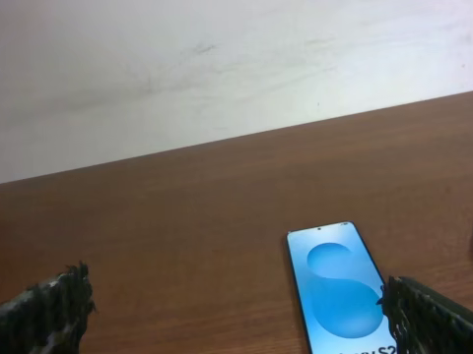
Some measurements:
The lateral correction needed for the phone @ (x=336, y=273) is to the right.
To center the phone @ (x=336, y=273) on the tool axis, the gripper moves 86 millimeters to the right and 138 millimeters down.
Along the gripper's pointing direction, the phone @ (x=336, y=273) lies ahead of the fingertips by 156 millimeters.
